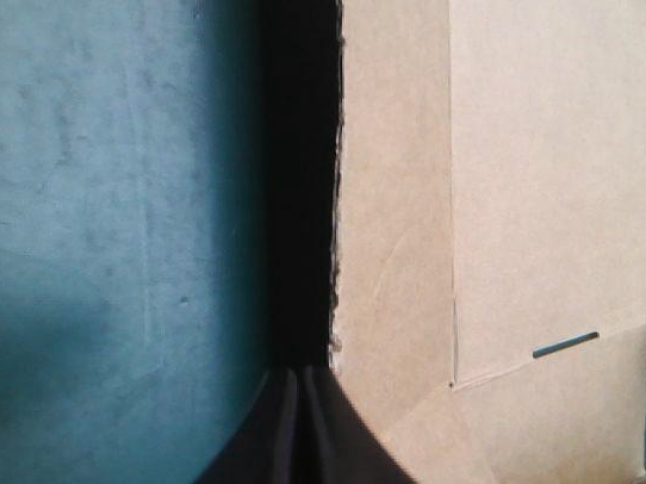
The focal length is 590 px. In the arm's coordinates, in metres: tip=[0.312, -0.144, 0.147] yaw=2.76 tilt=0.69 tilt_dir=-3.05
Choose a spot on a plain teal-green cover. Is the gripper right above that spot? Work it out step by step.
Plain teal-green cover: pixel (92, 330)
Going straight down, the gripper lands at: (156, 351)
Error right in the picture ≈ -0.019 m
Error up in the picture ≈ 0.009 m
Picture right, in the arm's axes = (cos(yaw), sin(yaw)) = (cos(2.76), sin(2.76)) = (-0.928, 0.372)
Picture up, in the arm's axes = (-sin(yaw), cos(yaw)) = (-0.372, -0.928)
Move = error right * picture right + error up * picture up = -0.019 * (-0.928, 0.372) + 0.009 * (-0.372, -0.928) = (0.014, -0.015) m
New position = tip + move = (0.312, -0.144) + (0.014, -0.015) = (0.326, -0.159) m
Length of the move = sqrt(0.014^2 + (-0.015)^2) = 0.021 m
Lined up (within 0.02 m)? 0.021 >= 0.02, so no
